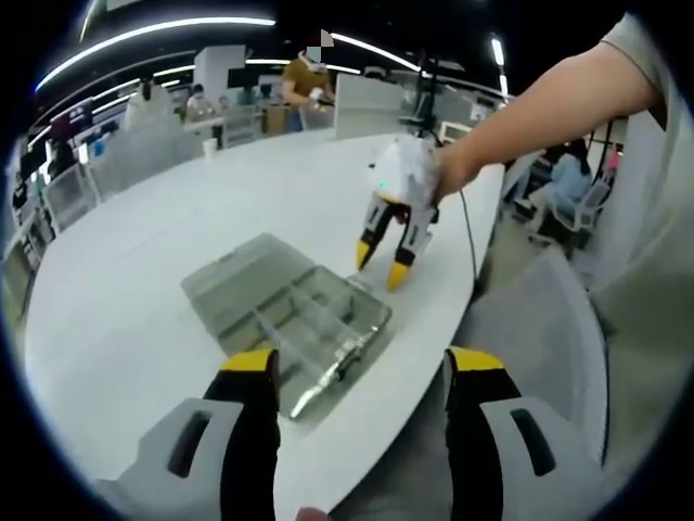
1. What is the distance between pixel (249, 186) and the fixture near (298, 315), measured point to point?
46.4 cm
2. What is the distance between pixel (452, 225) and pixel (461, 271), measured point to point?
16.8 cm
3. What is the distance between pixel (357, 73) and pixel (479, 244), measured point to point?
505.9 cm
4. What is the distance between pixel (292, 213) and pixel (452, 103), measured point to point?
531.6 cm
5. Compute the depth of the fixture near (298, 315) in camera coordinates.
28.5 cm
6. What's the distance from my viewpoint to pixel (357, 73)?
380.2 cm
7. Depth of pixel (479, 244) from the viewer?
46.1 cm
